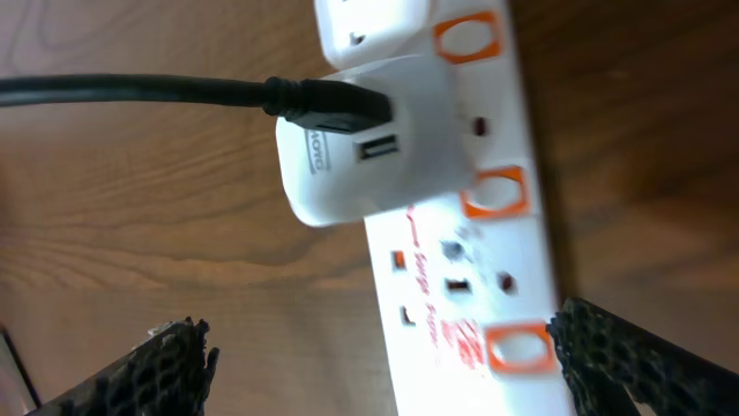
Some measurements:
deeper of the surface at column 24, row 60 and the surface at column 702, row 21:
The surface at column 24, row 60
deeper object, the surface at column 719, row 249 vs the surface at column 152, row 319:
The surface at column 152, row 319
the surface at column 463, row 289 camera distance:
14.2 cm
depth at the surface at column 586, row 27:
13.4 cm
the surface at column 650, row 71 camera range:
12.6 cm
